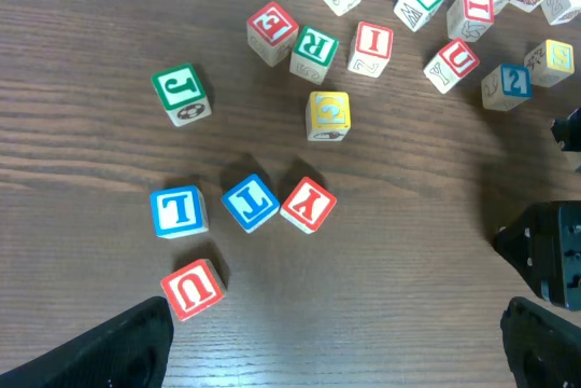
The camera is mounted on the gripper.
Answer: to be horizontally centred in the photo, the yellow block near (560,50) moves left.
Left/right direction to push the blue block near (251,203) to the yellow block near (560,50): right.
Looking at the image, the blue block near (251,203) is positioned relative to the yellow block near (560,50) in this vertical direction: down.
